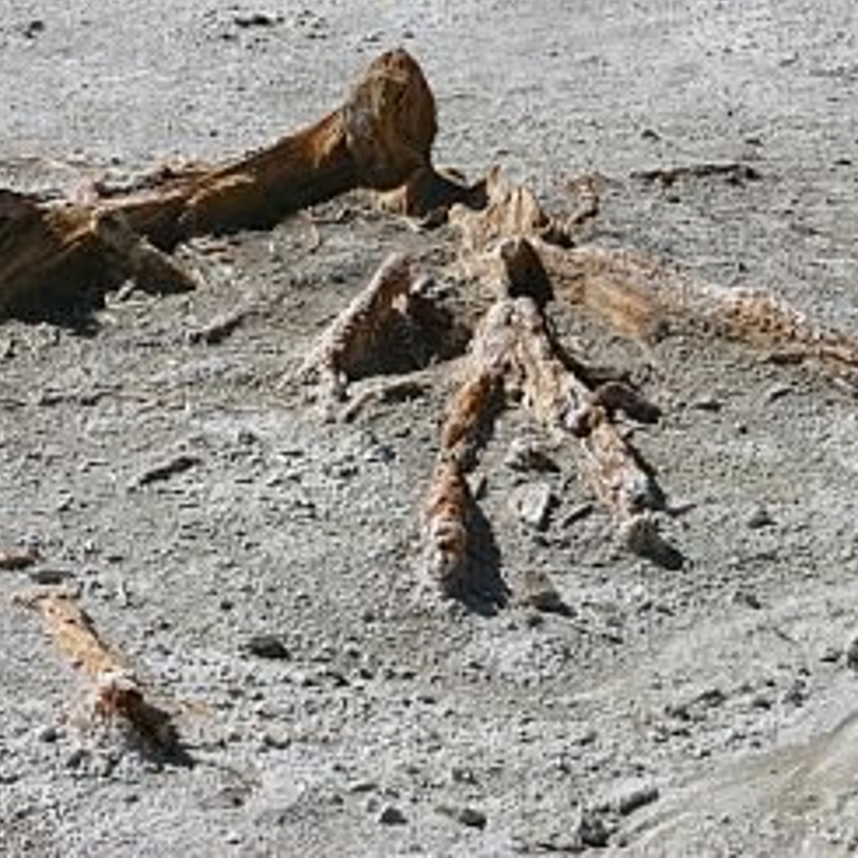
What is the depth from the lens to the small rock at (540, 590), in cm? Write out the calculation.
Edges: (518, 603), (566, 603)
Physical span across the line of sight ≈ 10.7 cm
Span in pixels = 566 - 518 = 48 px
Focal length ≈ 3110 px
Depth = focal length × physical span / span in pixels = 3110 × 10.7 / 48 = 693.3 cm
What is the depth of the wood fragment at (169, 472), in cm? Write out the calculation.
Edges: (129, 487), (197, 455)
Physical span across the line of sight ≈ 17.8 cm
Span in pixels = √((197 - 129)² + (487 - 455)²) = 75 px
Depth = focal length × physical span / span in pixels = 3110 × 17.8 / 75 = 738.1 cm
